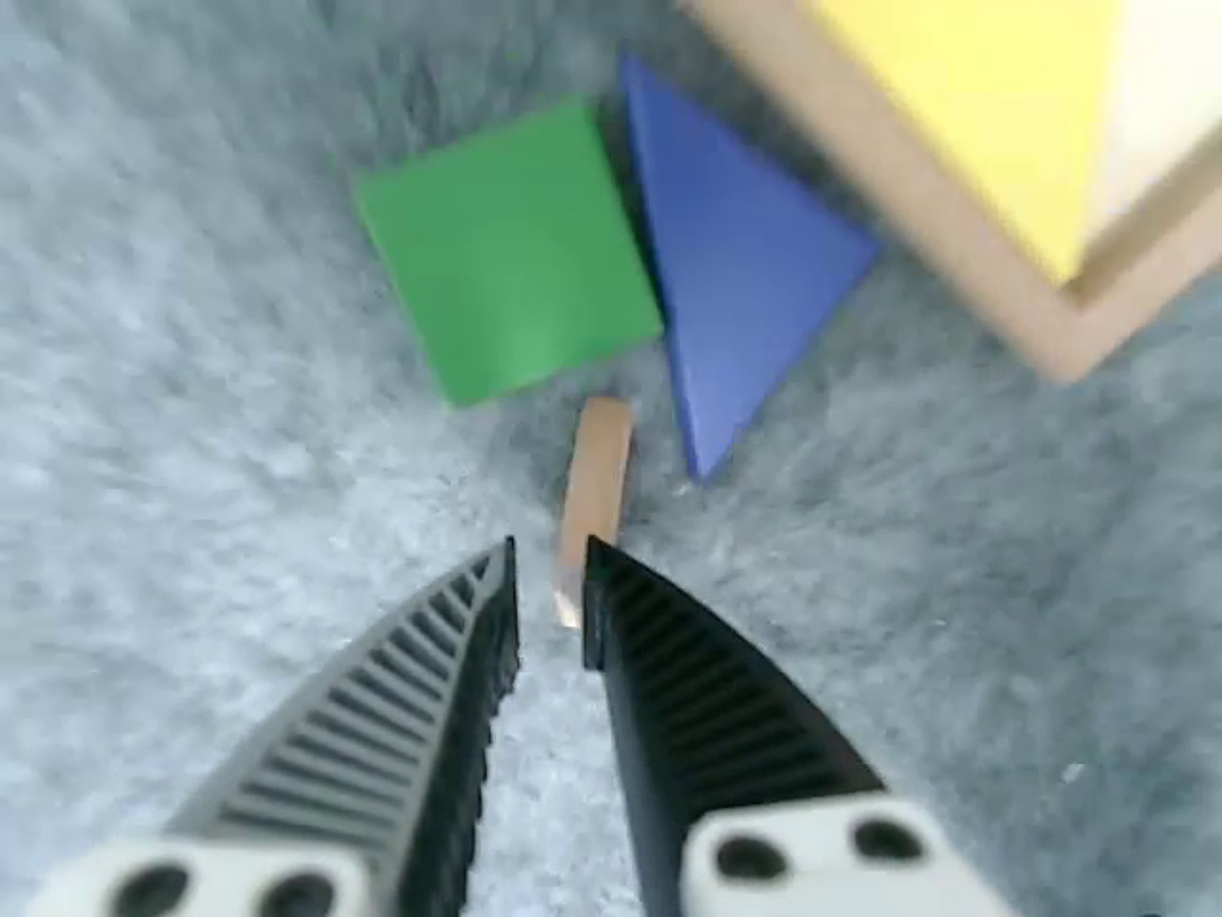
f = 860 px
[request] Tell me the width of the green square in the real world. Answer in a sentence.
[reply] I'd put it at 3.5 centimeters.
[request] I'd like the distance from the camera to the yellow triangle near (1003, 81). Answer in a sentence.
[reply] Its depth is about 12.0 centimeters.
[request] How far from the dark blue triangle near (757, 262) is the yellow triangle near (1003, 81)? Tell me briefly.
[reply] Looks like 4.1 centimeters.
